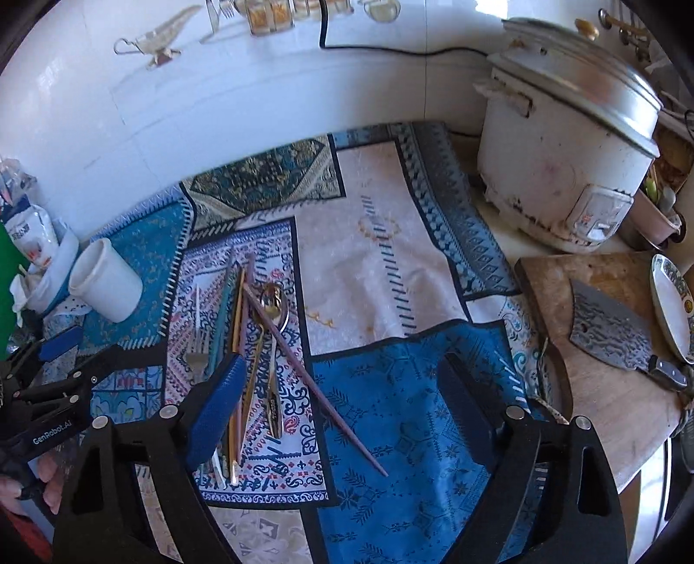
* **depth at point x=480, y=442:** 6.5cm
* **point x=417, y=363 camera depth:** 22.6cm
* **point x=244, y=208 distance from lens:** 37.5cm
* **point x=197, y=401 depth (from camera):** 7.4cm
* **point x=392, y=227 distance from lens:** 31.5cm
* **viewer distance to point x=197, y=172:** 35.0cm
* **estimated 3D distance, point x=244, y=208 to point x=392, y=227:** 22.1cm
